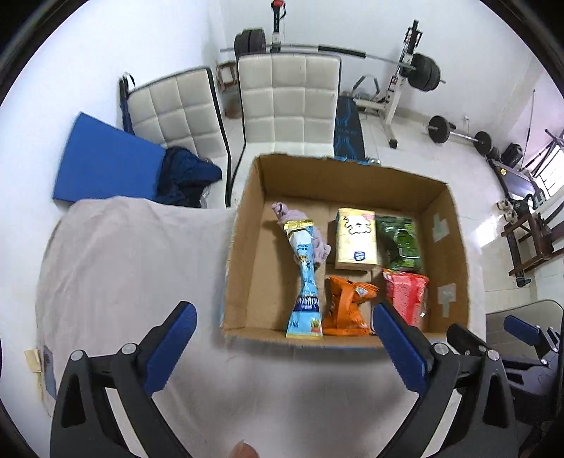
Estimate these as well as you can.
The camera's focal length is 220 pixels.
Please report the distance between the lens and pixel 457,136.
1.722 metres
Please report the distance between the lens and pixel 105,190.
0.532 metres
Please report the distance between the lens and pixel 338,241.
0.361 metres
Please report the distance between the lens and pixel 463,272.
0.234 metres
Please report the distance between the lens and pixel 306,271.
0.313 metres
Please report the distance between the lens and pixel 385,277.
0.322 metres
